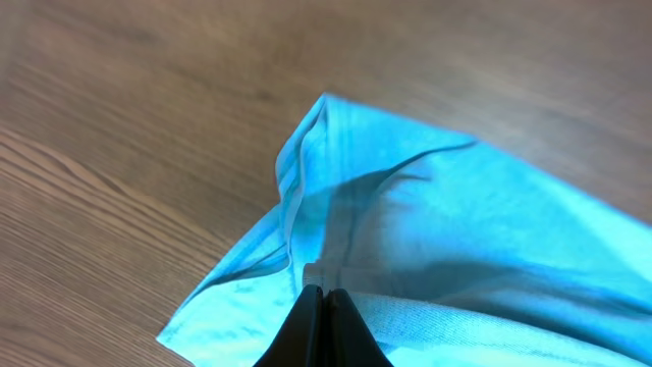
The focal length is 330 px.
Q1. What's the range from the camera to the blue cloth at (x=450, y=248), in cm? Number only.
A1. 25.9

